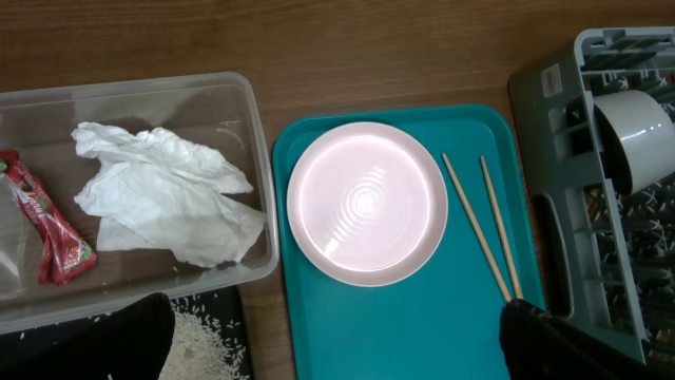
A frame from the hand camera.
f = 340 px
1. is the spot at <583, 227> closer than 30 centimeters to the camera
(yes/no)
No.
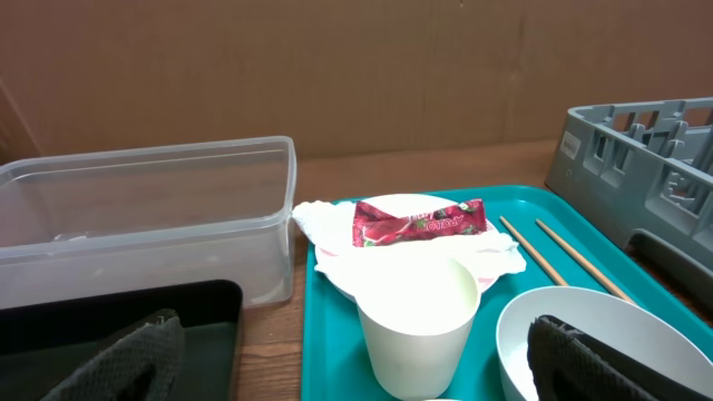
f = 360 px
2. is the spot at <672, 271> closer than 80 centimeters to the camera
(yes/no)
Yes.
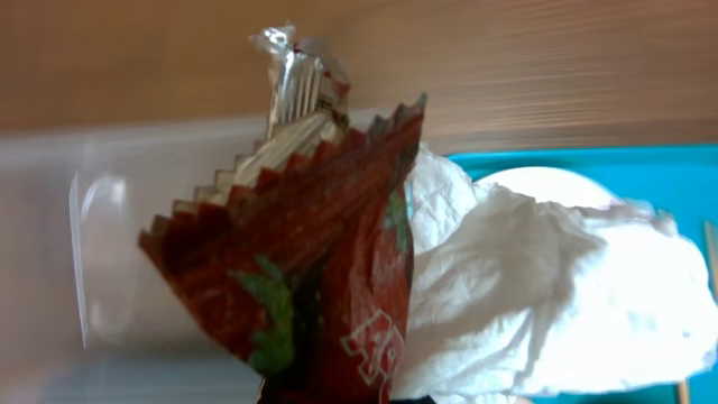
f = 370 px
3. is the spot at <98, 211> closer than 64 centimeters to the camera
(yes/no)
Yes.
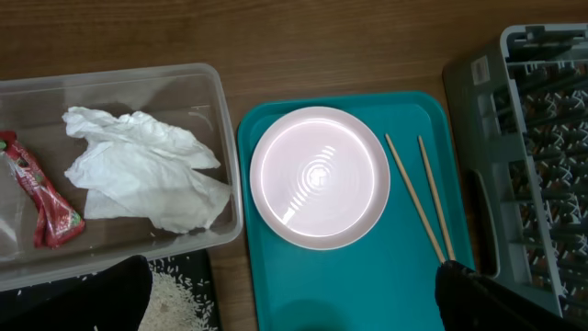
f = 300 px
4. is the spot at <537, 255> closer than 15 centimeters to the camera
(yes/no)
No.
